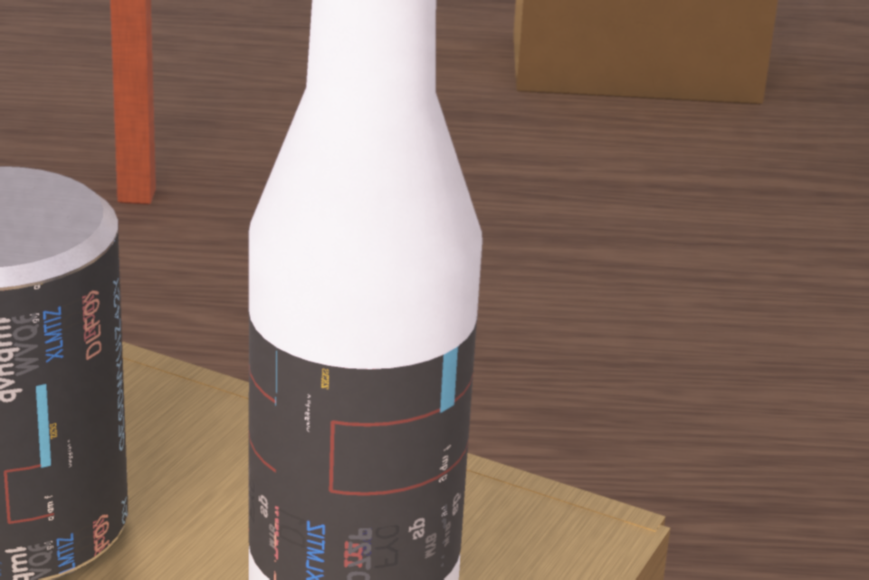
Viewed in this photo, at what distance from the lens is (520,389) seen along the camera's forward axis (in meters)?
2.298

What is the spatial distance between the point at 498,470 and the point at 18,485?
0.553 feet

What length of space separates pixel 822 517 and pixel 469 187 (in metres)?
0.903

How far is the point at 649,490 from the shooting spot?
83.42 inches

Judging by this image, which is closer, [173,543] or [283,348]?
[283,348]

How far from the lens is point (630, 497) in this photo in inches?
82.91

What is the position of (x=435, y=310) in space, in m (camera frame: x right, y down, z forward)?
(0.000, 0.005, 0.464)

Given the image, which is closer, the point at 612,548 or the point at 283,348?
the point at 283,348

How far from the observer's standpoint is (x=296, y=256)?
0.457 metres

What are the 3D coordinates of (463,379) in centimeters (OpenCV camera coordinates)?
(0.8, 2.3, 48.6)

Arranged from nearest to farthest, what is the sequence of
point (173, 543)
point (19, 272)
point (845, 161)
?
point (19, 272) < point (173, 543) < point (845, 161)

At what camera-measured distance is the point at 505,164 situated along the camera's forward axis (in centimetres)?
287.4

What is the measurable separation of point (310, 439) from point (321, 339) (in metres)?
0.031

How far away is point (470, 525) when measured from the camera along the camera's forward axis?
0.604 m

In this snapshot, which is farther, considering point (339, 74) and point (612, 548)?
point (612, 548)

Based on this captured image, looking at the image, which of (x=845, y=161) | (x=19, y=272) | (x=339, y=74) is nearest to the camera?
(x=339, y=74)

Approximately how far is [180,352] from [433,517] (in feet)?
6.115

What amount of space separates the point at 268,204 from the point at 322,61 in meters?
0.042

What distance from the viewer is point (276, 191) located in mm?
463

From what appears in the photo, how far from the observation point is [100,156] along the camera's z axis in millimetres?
2827

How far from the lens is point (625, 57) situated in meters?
3.094

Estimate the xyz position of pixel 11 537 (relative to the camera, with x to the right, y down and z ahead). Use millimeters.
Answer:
(-125, 73, 550)

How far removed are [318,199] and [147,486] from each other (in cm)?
19.5
